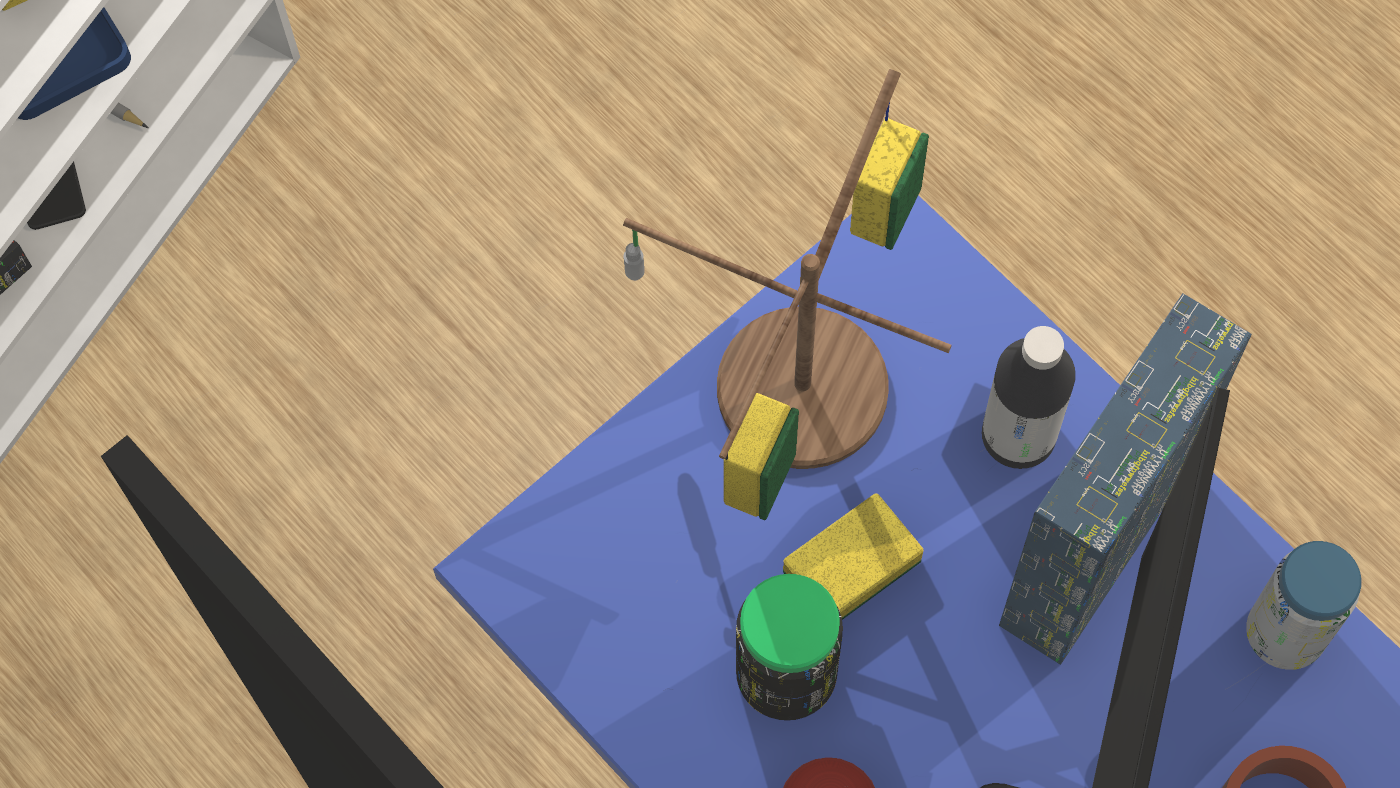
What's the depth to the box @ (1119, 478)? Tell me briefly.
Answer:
Approximately 1.84 m.
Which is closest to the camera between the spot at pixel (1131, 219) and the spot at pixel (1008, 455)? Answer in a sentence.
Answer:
The spot at pixel (1008, 455) sits closer.
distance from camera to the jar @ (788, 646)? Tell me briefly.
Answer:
Approximately 1.93 m.
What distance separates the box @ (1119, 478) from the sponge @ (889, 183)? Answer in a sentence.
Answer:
I get 0.31 m.
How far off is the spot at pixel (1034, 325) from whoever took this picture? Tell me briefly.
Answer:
Maybe 2.17 m.
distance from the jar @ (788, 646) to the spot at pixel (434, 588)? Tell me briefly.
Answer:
Just about 1.19 m.
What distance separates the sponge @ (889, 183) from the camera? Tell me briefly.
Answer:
1.99 m, roughly.
